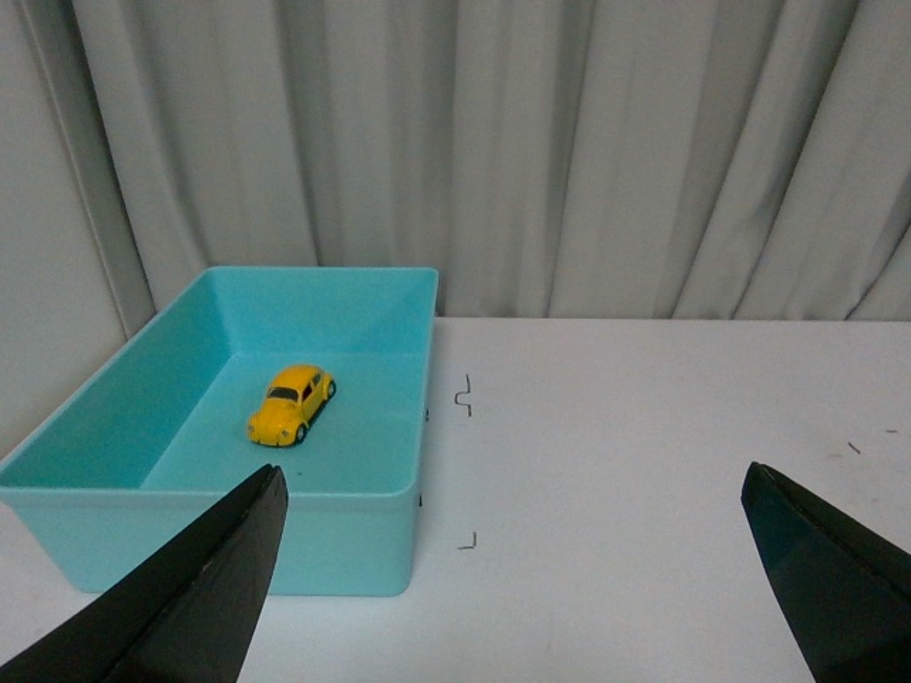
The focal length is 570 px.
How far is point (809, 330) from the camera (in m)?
0.685
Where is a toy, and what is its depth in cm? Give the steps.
Position in the image: (299, 392)
Opposite edges: (264, 444), (316, 367)
Apparent span = sqrt((316 - 264)^2 + (444 - 367)^2) = 93 px
Real span: about 8.3 cm
Depth = focal length * real span / apparent span = 570 * 8.3 / 93 = 50.9 cm
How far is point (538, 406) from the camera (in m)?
0.547
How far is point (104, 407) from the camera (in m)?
0.405
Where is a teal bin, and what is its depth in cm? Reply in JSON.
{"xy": [147, 444], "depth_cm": 45.3}
